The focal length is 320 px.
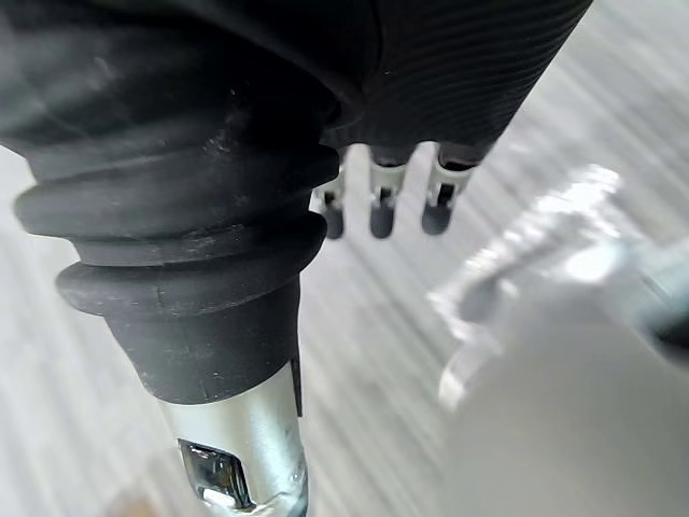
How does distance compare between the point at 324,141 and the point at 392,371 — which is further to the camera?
the point at 392,371

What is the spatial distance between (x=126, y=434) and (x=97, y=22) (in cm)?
114.2

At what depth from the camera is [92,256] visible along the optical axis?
0.210 feet

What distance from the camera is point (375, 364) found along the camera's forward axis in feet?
2.17

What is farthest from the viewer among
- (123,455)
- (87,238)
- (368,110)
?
(123,455)

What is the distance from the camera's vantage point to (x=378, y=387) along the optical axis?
0.66 meters

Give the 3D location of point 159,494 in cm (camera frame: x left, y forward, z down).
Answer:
(45.3, 84.1, 57.6)

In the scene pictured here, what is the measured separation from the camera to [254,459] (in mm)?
93

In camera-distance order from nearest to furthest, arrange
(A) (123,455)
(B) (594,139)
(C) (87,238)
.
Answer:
(C) (87,238) → (B) (594,139) → (A) (123,455)

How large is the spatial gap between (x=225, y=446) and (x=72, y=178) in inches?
2.89

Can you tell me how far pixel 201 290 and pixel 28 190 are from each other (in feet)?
0.13

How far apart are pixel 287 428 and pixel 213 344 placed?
40 millimetres

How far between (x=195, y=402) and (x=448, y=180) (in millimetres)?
143

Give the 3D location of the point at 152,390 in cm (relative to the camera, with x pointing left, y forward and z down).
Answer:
(4.6, 8.3, 3.0)

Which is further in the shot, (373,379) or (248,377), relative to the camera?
(373,379)

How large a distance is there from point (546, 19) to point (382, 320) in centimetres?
60.4

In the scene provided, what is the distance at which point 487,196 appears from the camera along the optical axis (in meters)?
0.56

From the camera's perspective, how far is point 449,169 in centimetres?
14.0

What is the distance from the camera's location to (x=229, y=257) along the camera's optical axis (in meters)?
0.06

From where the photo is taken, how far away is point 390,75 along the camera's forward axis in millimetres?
73

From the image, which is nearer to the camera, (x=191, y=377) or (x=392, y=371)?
(x=191, y=377)

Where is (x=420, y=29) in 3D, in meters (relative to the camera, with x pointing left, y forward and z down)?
(-0.016, 0.061, -0.045)

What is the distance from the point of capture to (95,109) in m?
0.05
